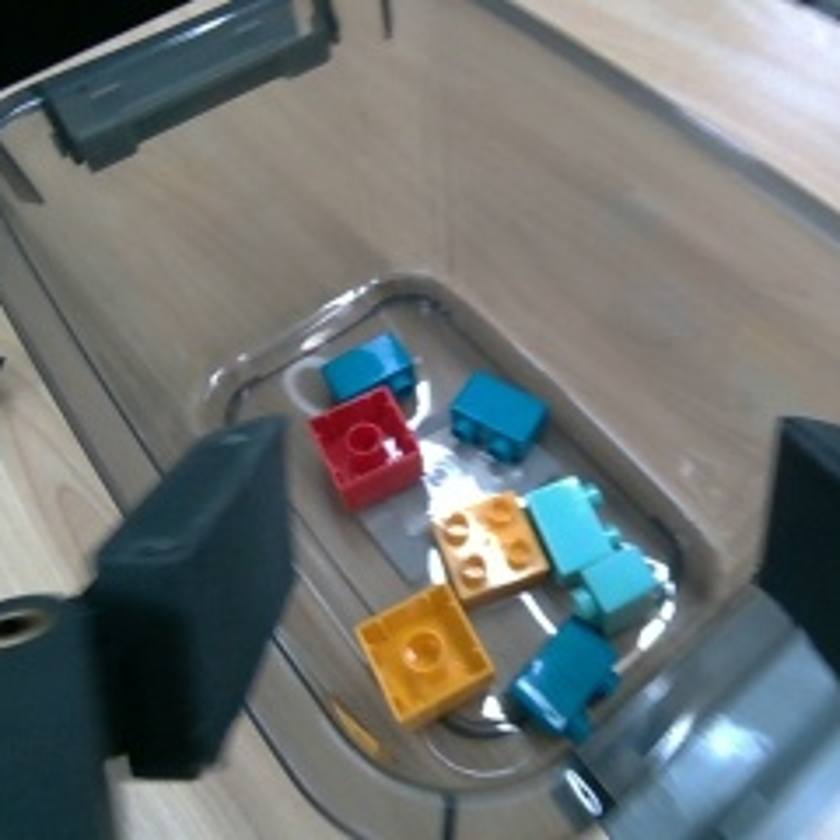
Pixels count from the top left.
Query: To be placed on the orange block at pixel [425, 652], does the red block at pixel [362, 435] have to go down or up in the frame?
A. up
B. down
Result: B
Query: Does the orange block at pixel [425, 652] have a width below 5.4 centimetres?
A. Yes
B. No
Result: A
Query: Estimate the width of the red block at pixel [362, 435]: is it below 1.6 centimetres?
A. No
B. Yes
Result: A
